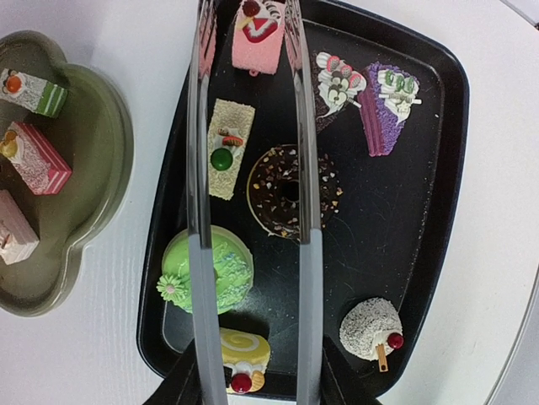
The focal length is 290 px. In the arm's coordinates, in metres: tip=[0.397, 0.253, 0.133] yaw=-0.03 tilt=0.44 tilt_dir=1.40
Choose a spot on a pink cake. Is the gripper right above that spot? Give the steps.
Pink cake: at (42, 168)
Spot straight below the gripper: (252, 274)
Offset right in the picture: about -0.160 m
Offset up in the picture: about 0.080 m
Picture right, in the arm's axes = (cos(yaw), sin(yaw)) = (cos(-0.03), sin(-0.03)) = (1.000, -0.030)
Picture up, in the arm's axes = (-sin(yaw), cos(yaw)) = (0.030, 1.000)
Move = offset right * picture right + offset up * picture up = -0.160 * (1.000, -0.030) + 0.080 * (0.030, 1.000) = (-0.158, 0.085) m
Goal = tip + move = (0.397, 0.253) + (-0.158, 0.085) = (0.239, 0.338) m
Distance to move = sqrt((-0.158)^2 + 0.085^2) = 0.179 m
Lined up (within 0.02 m)? 0.179 >= 0.02, so no
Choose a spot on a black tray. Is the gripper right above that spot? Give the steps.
Black tray: at (386, 240)
Spot straight below the gripper: (252, 274)
Offset right in the picture: about 0.117 m
Offset up in the picture: about 0.015 m
Picture right, in the arm's axes = (cos(yaw), sin(yaw)) = (cos(-0.03), sin(-0.03)) = (1.000, -0.030)
Picture up, in the arm's axes = (-sin(yaw), cos(yaw)) = (0.030, 1.000)
Move = offset right * picture right + offset up * picture up = 0.117 * (1.000, -0.030) + 0.015 * (0.030, 1.000) = (0.117, 0.011) m
Goal = tip + move = (0.397, 0.253) + (0.117, 0.011) = (0.514, 0.264) m
Distance to move = sqrt(0.117^2 + 0.011^2) = 0.118 m
Lined up (within 0.02 m)? 0.118 >= 0.02, so no
